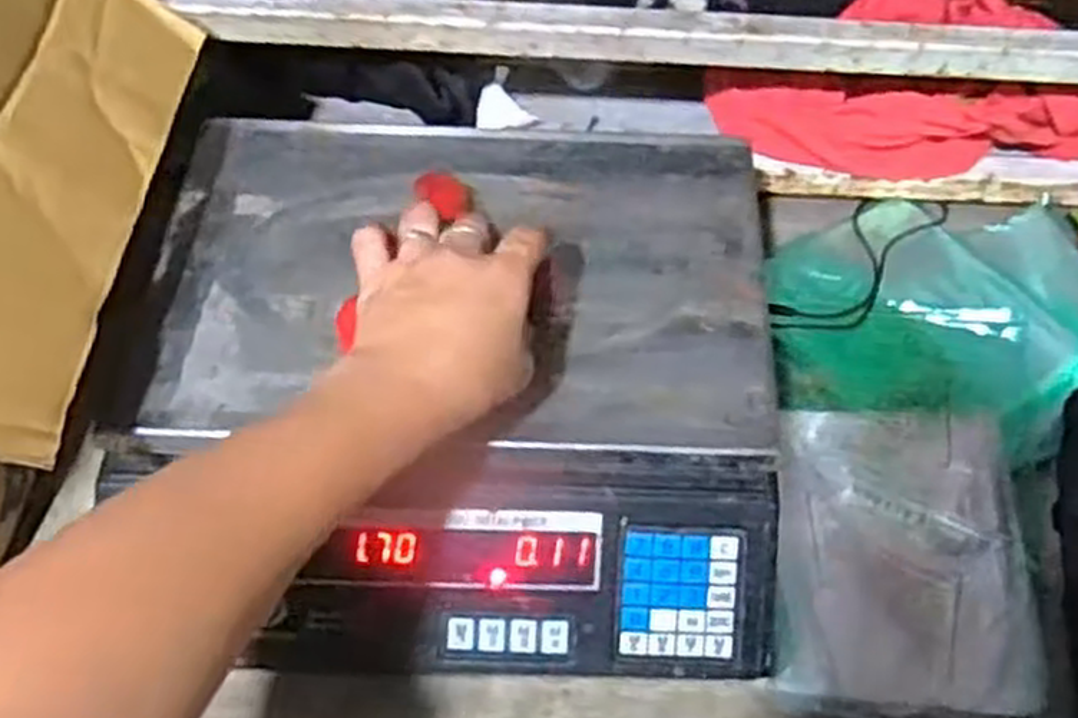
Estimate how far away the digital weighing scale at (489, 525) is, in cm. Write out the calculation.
Edge pixels: (102, 401), (777, 397)
Actual size ≈ 37.7 cm
Size in pixels = √((777 - 102)² + (401 - 397)²) = 675 px
Focal length ≈ 1060 px
Depth = focal length · actual size / size in pixels = 1060 · 37.7 / 675 = 59.2 cm
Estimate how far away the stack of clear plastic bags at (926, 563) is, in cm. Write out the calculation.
Edge pixels: (909, 411), (909, 713)
Actual size ≈ 16.8 cm
Size in pixels = 713 - 411 = 302 px
Depth = focal length · actual size / size in pixels = 1060 · 16.8 / 302 = 59.0 cm
